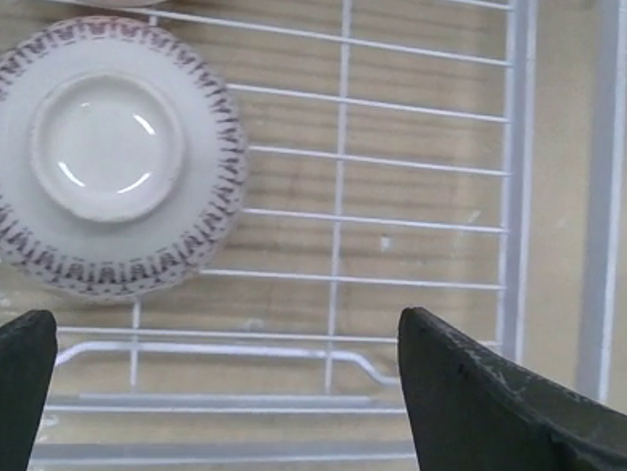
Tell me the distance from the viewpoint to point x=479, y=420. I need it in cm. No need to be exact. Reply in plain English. From the lens, point x=479, y=420 is about 10 centimeters away.
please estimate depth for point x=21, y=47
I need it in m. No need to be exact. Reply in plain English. The z-distance from the camera to point x=21, y=47 is 0.21 meters.
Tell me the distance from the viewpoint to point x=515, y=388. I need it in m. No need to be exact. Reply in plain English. The camera sees point x=515, y=388 at a depth of 0.10 meters.
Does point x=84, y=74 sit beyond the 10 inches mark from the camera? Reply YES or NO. NO
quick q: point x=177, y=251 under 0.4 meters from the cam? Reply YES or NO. YES
